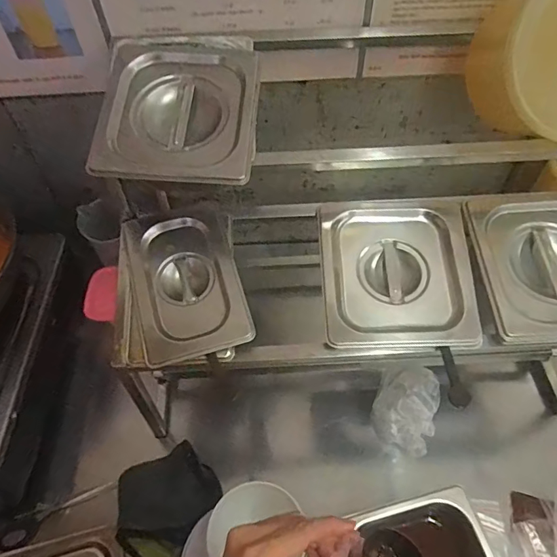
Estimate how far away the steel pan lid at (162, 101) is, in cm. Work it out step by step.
Endpoints: (99, 113), (257, 112)
True size: about 16.7 cm
Apparent size = sqrt((257 - 99)^2 + (113 - 112)^2) = 158 px
Focal length: about 460 px
Distance from the camera = focal length * true size / apparent size = 460 * 16.7 / 158 = 48.6 cm
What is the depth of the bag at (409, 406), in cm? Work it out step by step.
Endpoints: (413, 365), (413, 457)
True size: about 12.7 cm
Apparent size = 457 - 365 = 92 px
Distance from the camera = focal length * true size / apparent size = 460 * 12.7 / 92 = 63.5 cm
